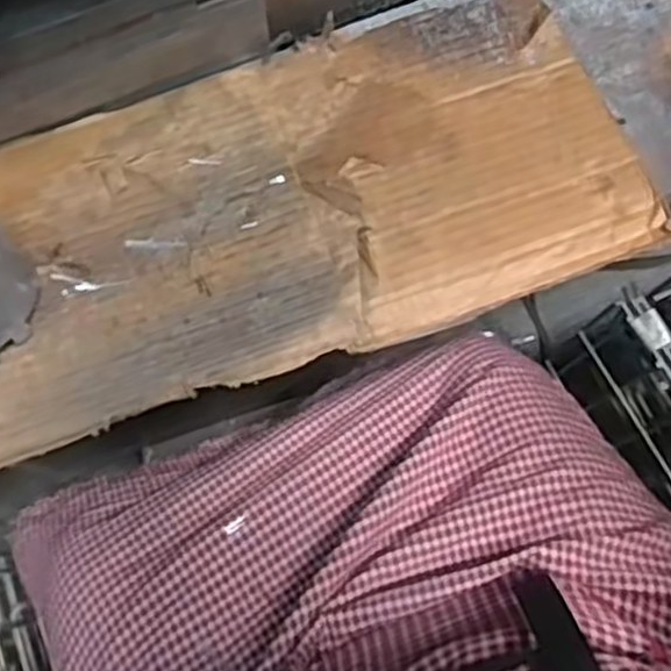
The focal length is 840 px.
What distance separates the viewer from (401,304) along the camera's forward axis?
493mm

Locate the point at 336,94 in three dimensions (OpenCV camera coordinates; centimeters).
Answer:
(0.0, -16.1, 53.8)

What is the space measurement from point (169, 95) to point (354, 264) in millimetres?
175

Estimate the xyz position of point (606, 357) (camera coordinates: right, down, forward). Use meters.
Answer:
(0.284, 0.018, 0.895)

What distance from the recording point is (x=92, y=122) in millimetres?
538

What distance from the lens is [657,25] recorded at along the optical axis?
1.822ft

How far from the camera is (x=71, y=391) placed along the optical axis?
486mm

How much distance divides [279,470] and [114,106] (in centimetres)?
30.9

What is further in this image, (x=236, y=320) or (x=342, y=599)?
(x=342, y=599)

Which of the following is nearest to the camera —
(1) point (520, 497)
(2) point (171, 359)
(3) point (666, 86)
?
(2) point (171, 359)

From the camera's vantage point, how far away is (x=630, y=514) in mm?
593

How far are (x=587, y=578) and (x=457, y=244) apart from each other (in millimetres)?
229

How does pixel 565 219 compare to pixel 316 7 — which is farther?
pixel 316 7

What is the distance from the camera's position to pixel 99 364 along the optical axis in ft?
1.606

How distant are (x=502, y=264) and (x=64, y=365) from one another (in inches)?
10.37

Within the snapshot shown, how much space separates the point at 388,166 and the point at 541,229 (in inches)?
3.97

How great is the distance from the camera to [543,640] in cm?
48.3

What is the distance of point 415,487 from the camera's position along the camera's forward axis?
63.4 cm

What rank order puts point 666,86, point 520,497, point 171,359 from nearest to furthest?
point 171,359, point 666,86, point 520,497

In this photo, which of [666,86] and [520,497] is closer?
[666,86]

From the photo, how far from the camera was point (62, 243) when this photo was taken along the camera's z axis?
51.3 centimetres

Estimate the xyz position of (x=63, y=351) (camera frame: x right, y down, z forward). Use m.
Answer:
(-0.160, 0.007, 0.492)

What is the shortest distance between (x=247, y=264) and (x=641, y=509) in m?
0.322
